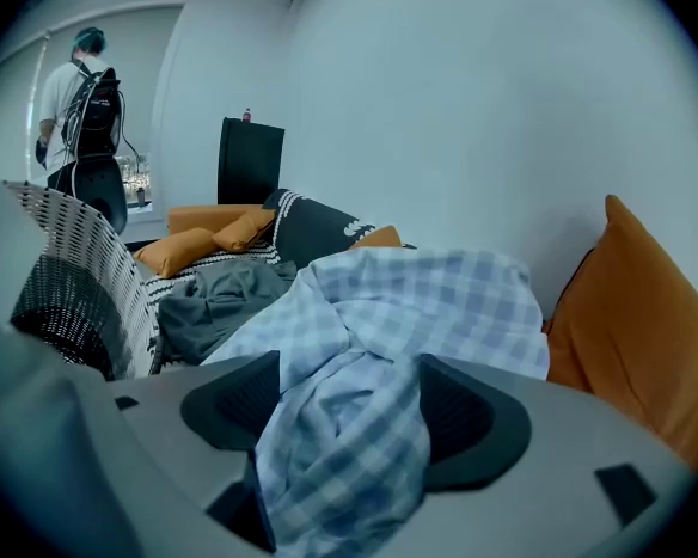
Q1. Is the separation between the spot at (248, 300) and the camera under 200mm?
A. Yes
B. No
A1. B

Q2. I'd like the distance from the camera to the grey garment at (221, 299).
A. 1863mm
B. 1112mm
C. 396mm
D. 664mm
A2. C

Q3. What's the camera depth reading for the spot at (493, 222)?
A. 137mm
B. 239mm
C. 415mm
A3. B

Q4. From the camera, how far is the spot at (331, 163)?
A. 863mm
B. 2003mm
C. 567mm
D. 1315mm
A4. C

